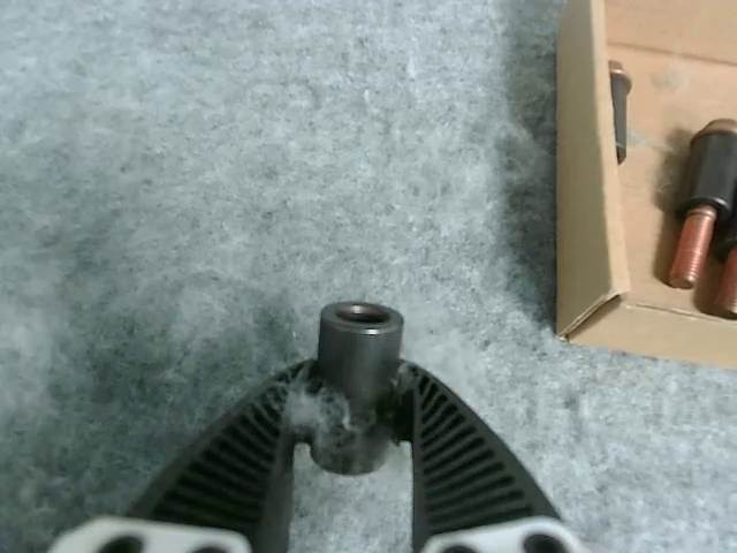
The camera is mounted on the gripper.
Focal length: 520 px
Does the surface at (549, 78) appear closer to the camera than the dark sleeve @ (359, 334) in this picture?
no
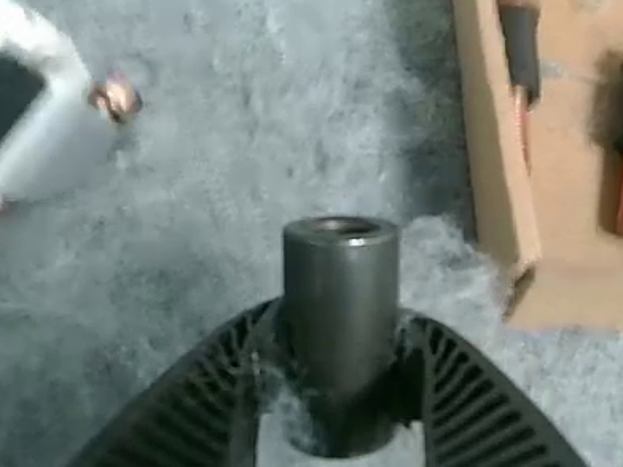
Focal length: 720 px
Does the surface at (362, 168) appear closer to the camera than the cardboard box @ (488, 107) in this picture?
no
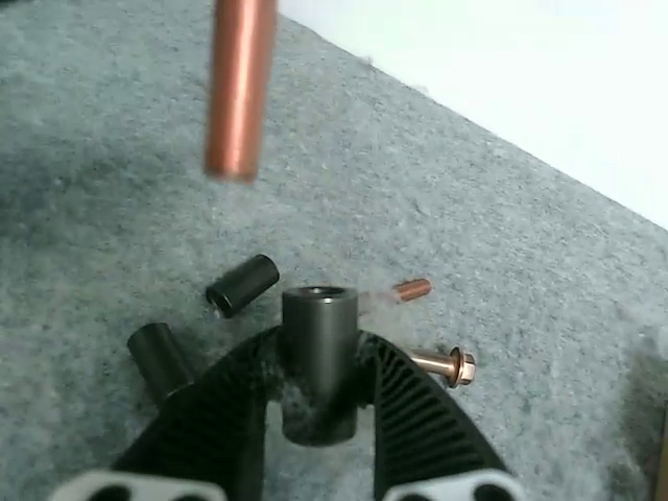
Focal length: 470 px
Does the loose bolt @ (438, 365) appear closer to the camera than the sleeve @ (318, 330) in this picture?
no
